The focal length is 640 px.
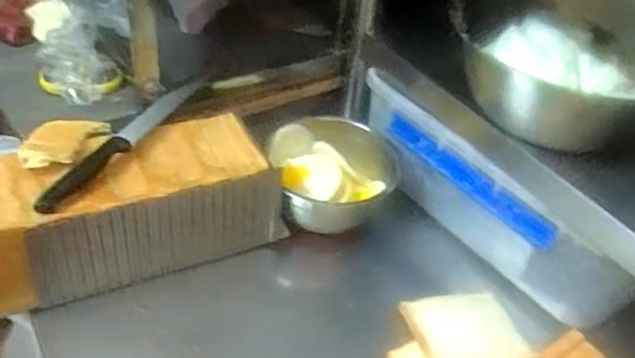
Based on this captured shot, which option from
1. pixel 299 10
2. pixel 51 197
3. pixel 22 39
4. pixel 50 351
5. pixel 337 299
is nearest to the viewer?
pixel 51 197

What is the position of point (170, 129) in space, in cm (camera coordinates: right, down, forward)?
(-17.4, -5.9, 76.0)

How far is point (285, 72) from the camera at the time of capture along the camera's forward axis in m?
0.902

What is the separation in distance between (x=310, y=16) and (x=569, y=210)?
21.80 inches

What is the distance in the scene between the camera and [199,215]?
2.290ft

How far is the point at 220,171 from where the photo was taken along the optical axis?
28.20 inches

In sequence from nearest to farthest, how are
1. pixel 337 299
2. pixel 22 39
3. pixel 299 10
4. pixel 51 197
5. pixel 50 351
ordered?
pixel 51 197 < pixel 50 351 < pixel 337 299 < pixel 22 39 < pixel 299 10

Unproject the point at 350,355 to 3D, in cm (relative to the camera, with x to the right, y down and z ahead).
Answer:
(4.0, 21.1, 76.2)

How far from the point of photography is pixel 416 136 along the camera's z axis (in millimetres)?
822

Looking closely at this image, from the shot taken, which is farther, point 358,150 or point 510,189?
point 358,150

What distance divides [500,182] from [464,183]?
61 millimetres

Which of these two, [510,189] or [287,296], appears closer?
[510,189]

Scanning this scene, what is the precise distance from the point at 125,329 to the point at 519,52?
0.531 m

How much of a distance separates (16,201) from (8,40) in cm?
33.9

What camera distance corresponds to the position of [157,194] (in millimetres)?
677

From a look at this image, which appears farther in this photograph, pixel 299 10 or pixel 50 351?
pixel 299 10

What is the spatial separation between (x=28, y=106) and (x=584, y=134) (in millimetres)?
670

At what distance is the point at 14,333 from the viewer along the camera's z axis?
64.34 inches

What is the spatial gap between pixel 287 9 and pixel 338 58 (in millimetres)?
165

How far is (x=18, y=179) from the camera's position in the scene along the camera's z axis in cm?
66.4

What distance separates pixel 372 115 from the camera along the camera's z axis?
854mm

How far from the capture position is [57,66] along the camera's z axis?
809mm

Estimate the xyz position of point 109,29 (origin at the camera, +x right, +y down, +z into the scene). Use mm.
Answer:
(-260, -188, 807)
